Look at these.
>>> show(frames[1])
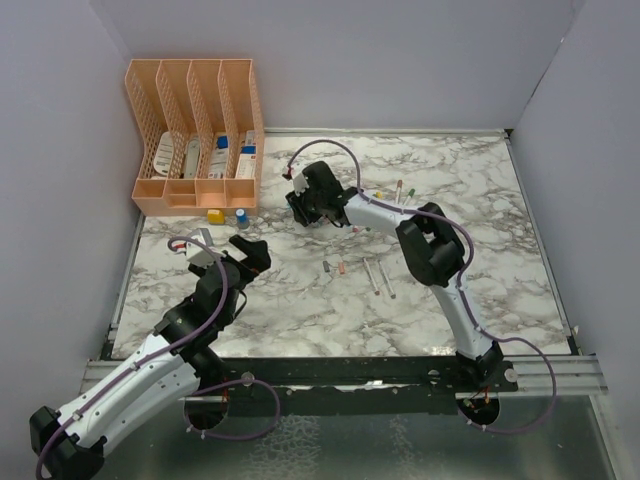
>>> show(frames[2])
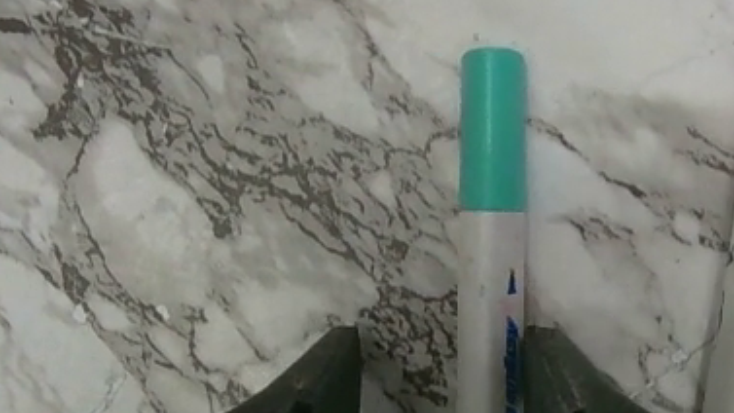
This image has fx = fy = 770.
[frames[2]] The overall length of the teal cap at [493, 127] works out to 0.030 meters.
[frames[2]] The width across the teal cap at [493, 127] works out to 0.012 meters.
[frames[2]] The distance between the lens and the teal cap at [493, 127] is 0.142 meters.
